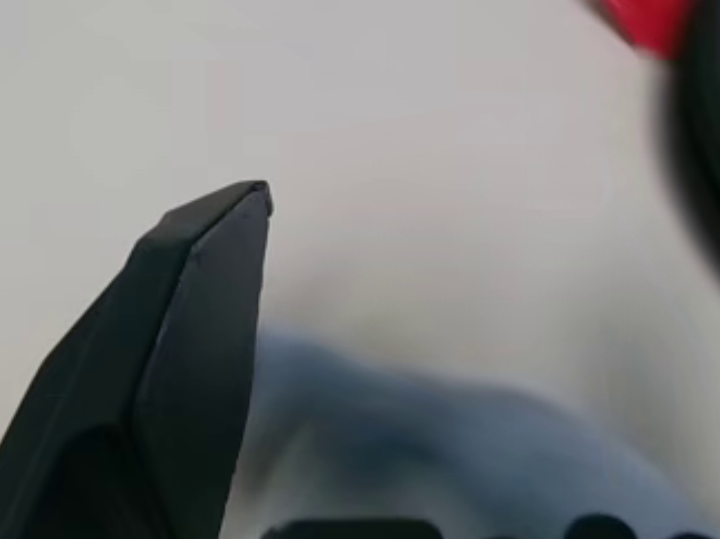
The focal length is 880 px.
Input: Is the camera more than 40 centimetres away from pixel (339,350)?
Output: No
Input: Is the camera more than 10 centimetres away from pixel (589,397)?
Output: Yes
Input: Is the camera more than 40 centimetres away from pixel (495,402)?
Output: No
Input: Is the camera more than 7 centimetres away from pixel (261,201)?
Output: Yes
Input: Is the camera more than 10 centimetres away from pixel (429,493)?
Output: Yes
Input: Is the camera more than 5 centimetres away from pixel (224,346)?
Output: Yes
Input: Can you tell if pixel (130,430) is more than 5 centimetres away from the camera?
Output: Yes
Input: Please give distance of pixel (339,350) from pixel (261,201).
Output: 8.5 centimetres
